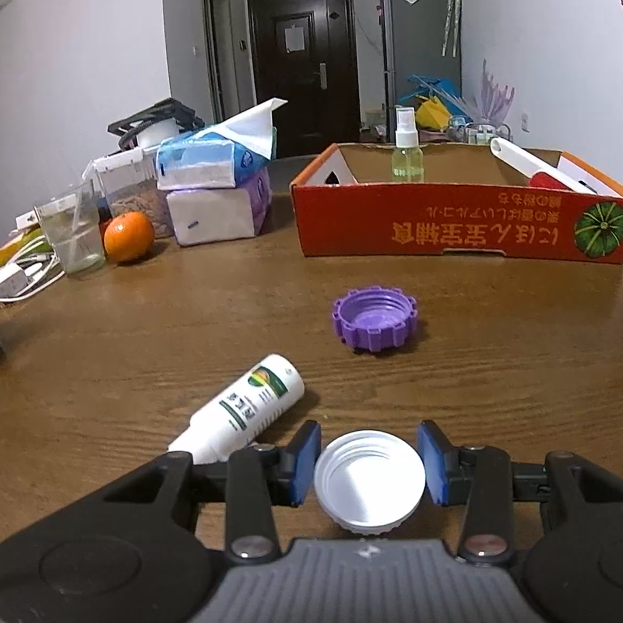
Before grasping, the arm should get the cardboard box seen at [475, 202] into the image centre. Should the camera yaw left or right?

right

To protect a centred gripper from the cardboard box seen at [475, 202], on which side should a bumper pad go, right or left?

right

